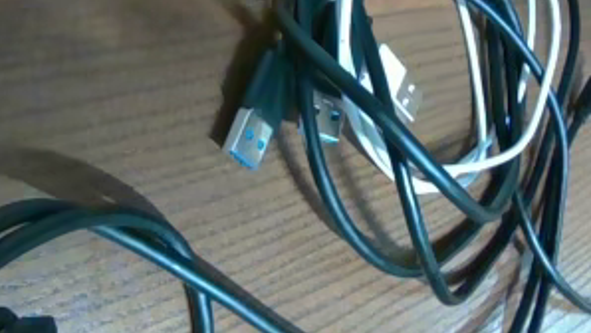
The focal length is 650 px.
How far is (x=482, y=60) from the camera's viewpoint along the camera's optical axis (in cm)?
24.7

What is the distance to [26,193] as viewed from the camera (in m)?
0.141

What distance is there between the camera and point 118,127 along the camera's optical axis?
0.506ft

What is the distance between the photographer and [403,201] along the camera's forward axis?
184mm

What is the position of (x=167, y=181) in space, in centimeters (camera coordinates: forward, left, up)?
(16.1, 3.1, -0.3)

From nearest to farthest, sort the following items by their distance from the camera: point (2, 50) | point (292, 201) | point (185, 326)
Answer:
1. point (2, 50)
2. point (185, 326)
3. point (292, 201)

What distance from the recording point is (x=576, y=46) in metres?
0.284

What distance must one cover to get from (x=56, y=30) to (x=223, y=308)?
7.9 centimetres

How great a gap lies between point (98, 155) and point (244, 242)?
0.046m

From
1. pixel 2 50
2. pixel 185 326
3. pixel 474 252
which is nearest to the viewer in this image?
pixel 2 50

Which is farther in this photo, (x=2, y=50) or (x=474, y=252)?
(x=474, y=252)

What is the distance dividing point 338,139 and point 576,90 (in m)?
0.159

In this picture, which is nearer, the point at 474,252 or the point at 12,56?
the point at 12,56

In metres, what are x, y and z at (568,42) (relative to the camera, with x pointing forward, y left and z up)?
(0.287, -0.127, 0.058)

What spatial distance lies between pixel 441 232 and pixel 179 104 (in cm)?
10.9

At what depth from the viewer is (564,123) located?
0.855 ft

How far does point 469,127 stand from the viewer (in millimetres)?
241

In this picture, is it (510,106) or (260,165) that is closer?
(260,165)

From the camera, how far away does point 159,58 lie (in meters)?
0.161

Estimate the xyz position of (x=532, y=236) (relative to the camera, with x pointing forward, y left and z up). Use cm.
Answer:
(24.7, -9.2, -2.7)

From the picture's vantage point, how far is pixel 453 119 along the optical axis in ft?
0.769

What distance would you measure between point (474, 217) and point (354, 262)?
0.040 metres

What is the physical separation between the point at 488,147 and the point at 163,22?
14.0 cm
